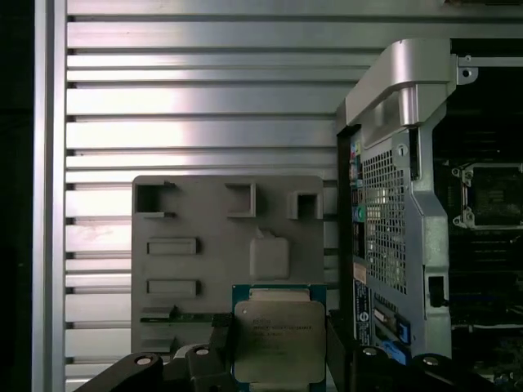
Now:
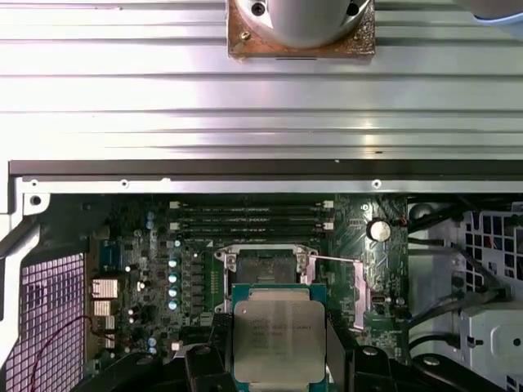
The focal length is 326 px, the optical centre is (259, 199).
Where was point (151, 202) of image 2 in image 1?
hidden
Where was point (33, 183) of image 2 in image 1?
[467, 58]
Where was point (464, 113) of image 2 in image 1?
out of view
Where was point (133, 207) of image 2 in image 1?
hidden
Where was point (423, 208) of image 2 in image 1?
out of view
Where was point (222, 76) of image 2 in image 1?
[438, 20]
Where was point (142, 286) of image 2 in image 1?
hidden
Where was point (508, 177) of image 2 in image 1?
out of view
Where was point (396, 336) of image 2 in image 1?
out of view
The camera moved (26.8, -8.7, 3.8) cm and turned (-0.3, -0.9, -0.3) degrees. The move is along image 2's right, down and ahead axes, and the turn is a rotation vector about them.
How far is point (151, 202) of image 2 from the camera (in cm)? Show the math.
Match in image 1: hidden, so can't triangulate
Estimated depth ≈ 32.5 cm
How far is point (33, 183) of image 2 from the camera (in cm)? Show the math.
Match in image 1: (467, 58)
Lens distortion: small
Without the rotation = (467, 58) rotated by (0.3, 0.9, 0.3) degrees = (476, 56)
Disparity in x = 476 - 33 = 443 px
Pixels from centre = 476 - 259 = 217 px
Depth = (focal length * move right - pixels from centre * move ahead) / disparity = (326 * 26.8 - 217 * 3.8) / 443 = (8736.8 - 824.6) / 443 = 7912.2 / 443 = 17.9 cm
